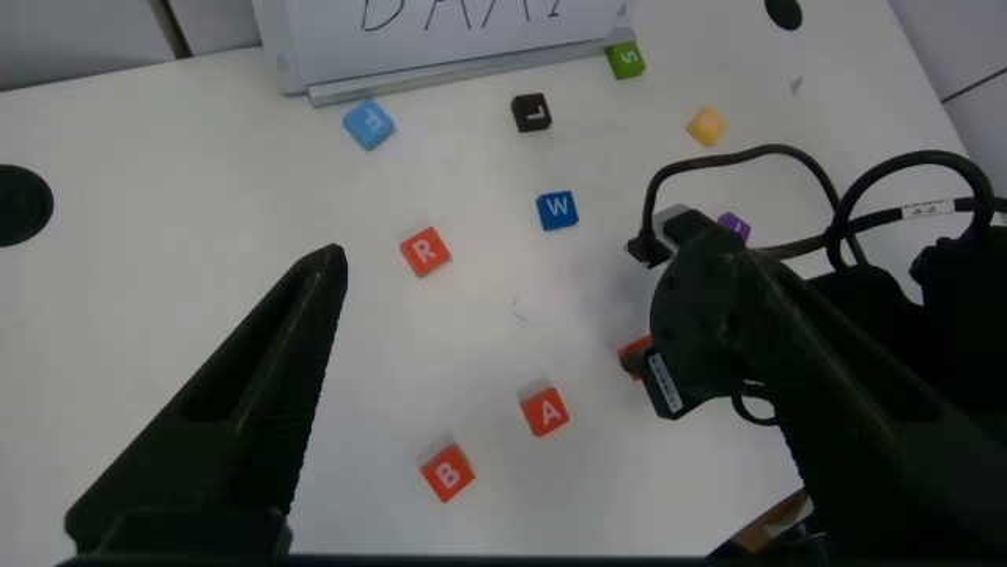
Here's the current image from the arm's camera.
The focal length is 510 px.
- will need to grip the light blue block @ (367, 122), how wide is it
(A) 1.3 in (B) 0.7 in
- A
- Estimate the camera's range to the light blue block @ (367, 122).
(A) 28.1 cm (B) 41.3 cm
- B
